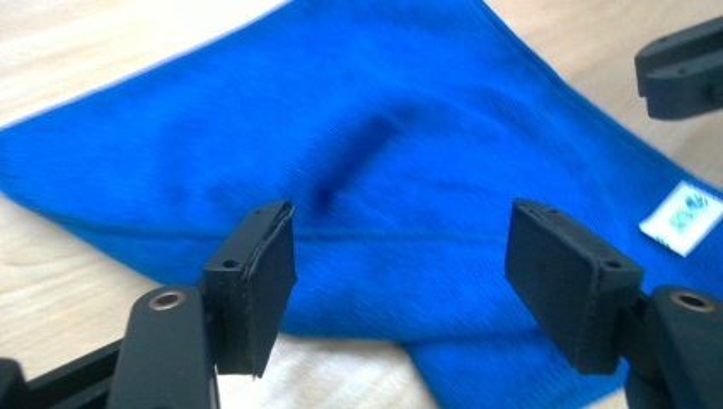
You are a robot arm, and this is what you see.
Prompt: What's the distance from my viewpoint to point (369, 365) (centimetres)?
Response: 14.1

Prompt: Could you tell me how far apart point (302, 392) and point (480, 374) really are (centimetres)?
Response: 6.6

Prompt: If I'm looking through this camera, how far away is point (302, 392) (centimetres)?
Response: 13.5

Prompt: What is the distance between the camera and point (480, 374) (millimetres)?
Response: 137

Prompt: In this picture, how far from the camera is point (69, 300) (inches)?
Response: 5.8

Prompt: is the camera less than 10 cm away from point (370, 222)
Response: no

